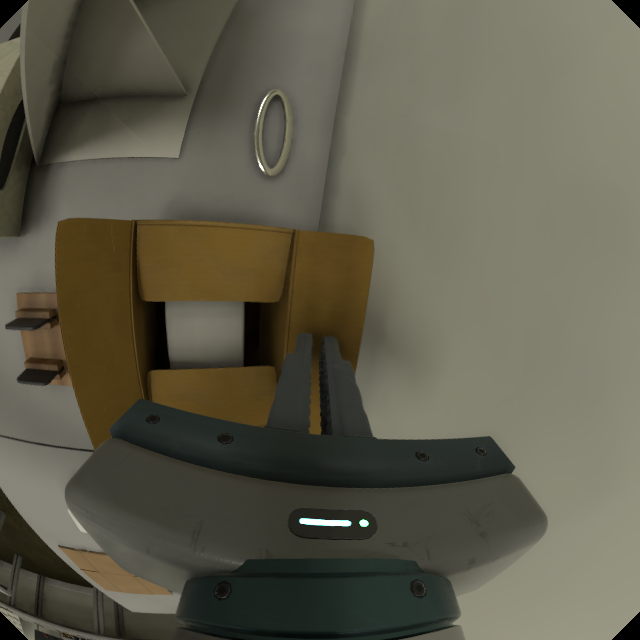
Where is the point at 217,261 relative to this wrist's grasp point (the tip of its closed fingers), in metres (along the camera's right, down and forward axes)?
(-0.076, -0.068, -0.019)

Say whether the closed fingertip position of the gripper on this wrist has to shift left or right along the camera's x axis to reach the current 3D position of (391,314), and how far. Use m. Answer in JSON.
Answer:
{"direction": "right", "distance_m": 0.065}

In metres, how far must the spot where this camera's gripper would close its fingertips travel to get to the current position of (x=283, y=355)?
0.035

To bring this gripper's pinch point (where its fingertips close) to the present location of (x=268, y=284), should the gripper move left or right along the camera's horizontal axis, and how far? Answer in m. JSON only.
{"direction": "left", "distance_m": 0.040}

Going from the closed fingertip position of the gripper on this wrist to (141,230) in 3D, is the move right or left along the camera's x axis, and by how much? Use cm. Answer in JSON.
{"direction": "left", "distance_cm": 12.6}

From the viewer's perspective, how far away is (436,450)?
71 mm

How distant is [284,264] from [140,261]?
4.60 inches

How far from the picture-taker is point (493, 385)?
0.429 feet

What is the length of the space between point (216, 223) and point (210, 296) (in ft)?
0.195

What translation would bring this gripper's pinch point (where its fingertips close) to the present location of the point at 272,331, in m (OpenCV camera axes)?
(-0.044, -0.011, 0.050)

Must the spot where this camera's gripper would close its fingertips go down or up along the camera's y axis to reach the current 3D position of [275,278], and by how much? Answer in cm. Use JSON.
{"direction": "up", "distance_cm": 5.7}

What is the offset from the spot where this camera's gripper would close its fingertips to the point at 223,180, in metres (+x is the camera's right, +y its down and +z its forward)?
(-0.104, -0.178, 0.041)

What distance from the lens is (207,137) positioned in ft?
0.733

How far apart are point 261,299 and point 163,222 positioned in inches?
4.06

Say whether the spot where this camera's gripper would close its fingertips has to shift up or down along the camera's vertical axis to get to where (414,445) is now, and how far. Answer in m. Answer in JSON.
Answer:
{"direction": "down", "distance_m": 0.017}

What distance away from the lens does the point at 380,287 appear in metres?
0.234

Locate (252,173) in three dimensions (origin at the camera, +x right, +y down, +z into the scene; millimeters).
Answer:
(-77, -167, 259)

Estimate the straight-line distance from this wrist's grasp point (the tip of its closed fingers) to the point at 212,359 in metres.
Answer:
0.104

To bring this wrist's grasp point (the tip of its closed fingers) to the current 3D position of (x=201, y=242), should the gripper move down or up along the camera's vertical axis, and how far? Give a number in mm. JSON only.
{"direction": "up", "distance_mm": 81}

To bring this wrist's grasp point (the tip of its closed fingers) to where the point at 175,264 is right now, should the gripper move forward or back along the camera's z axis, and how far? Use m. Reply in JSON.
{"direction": "back", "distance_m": 0.033}
